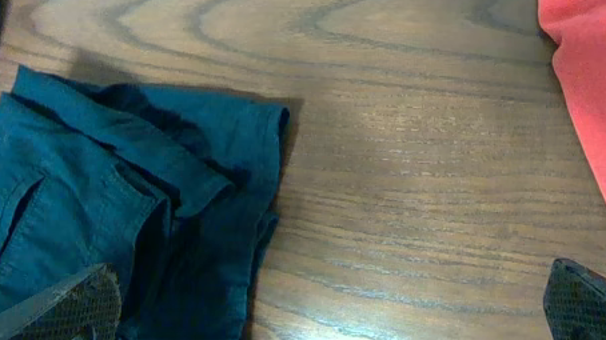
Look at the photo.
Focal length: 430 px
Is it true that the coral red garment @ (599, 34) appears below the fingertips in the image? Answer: No.
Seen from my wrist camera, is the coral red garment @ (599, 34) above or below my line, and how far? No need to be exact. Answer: Up by 2 cm.
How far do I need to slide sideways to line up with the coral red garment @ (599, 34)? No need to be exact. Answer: Right by 17 cm.
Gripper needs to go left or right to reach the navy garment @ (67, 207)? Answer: Left.
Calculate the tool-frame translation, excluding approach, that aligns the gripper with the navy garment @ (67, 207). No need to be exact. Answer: Left by 18 cm, down by 10 cm.
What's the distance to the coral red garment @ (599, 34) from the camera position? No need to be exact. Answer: About 27 cm.
